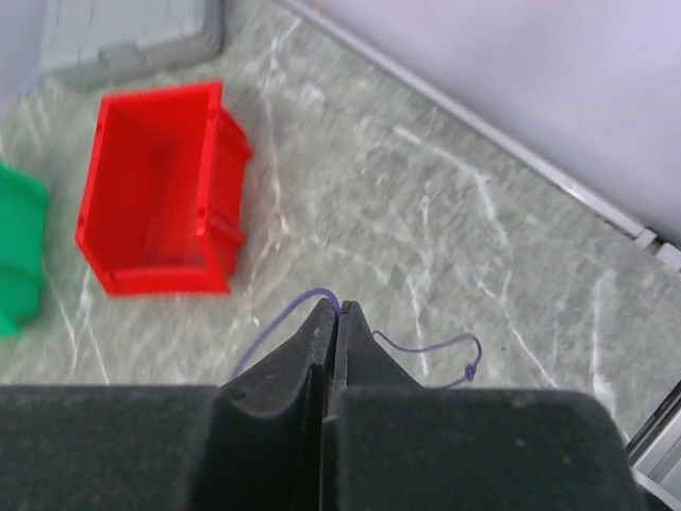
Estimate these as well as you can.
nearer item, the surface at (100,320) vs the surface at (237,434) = surface at (237,434)
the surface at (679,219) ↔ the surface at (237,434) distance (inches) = 16.7
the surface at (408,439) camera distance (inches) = 1.2
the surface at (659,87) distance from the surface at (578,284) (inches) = 6.0
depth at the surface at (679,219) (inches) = 14.0
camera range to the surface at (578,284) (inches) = 14.3
